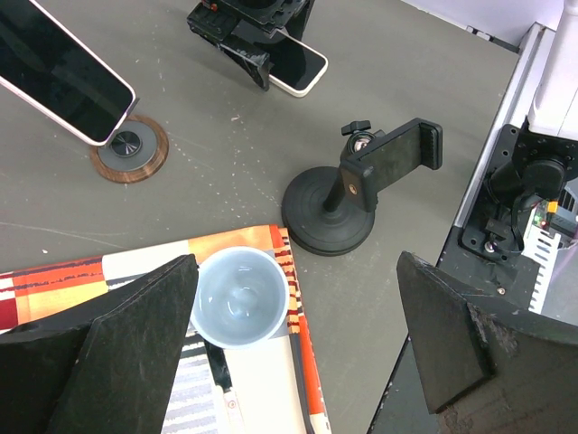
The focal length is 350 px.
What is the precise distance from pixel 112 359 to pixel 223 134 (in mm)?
404

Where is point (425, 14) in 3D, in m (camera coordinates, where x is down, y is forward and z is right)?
(-0.320, 0.553, 0.209)

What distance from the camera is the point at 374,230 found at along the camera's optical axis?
431 millimetres

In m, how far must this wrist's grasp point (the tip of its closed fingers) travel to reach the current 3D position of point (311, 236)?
0.26

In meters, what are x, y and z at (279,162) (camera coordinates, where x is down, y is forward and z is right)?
(-0.070, 0.450, -0.018)

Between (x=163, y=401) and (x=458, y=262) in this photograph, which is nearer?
(x=163, y=401)

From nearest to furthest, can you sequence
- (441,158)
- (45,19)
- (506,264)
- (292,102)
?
(441,158)
(45,19)
(506,264)
(292,102)

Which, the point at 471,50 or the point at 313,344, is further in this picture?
the point at 471,50

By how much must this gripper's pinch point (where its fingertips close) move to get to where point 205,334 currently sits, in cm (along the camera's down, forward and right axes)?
(7.6, 13.8, -7.3)

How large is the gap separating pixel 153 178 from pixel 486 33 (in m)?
0.58

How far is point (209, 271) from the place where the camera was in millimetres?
313

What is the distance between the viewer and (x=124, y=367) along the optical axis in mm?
88

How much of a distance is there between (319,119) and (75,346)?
17.44 inches

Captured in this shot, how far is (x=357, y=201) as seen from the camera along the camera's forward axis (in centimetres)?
24.0

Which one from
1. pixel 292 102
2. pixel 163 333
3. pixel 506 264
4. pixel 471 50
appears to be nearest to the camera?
pixel 163 333

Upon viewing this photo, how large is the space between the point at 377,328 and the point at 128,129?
1.256 feet

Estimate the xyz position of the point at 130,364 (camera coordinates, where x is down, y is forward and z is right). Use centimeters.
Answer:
(3.8, 9.1, -4.2)

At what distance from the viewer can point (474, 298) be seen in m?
0.09

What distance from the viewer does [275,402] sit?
1.168 ft

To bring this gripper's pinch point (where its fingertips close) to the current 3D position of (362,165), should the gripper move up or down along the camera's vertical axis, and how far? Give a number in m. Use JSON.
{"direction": "up", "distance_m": 0.052}

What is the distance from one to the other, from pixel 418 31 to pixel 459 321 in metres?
0.57

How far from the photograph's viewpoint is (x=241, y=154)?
1.477ft

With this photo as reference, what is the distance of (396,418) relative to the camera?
363mm

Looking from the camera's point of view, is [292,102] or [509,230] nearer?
[509,230]

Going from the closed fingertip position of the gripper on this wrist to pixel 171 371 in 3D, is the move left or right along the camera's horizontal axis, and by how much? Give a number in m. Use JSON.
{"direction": "left", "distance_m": 0.043}

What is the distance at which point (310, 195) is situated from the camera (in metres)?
0.42

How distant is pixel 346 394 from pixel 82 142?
432mm
